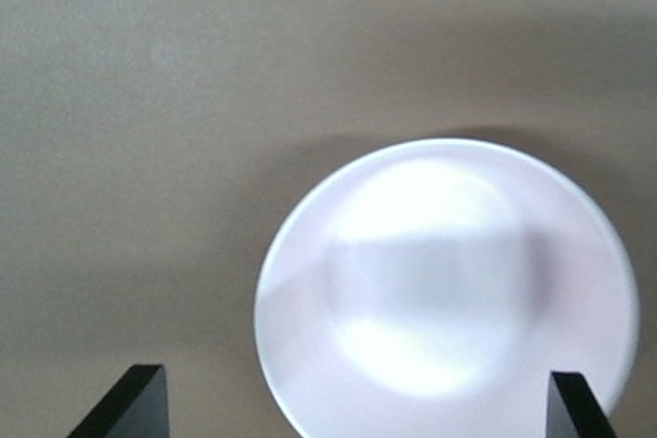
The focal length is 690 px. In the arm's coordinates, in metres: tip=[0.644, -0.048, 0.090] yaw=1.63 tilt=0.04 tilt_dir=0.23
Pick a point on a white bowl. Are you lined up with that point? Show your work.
White bowl: pixel (444, 271)
Where the gripper would land: (370, 299)
Offset right in the image ≈ 0.027 m
Offset up in the image ≈ 0.009 m
Image right, in the arm's axes = (cos(yaw), sin(yaw)) = (cos(1.63), sin(1.63)) = (-0.059, 0.998)
Image up, in the arm's axes = (-sin(yaw), cos(yaw)) = (-0.998, -0.059)
Move = offset right * image right + offset up * image up = 0.027 * (-0.059, 0.998) + 0.009 * (-0.998, -0.059) = (-0.011, 0.026) m
New position = tip + move = (0.644, -0.048) + (-0.011, 0.026) = (0.633, -0.022) m
Length of the move = sqrt((-0.011)^2 + 0.026^2) = 0.028 m
Lined up (within 0.02 m)? 0.028 >= 0.02, so no
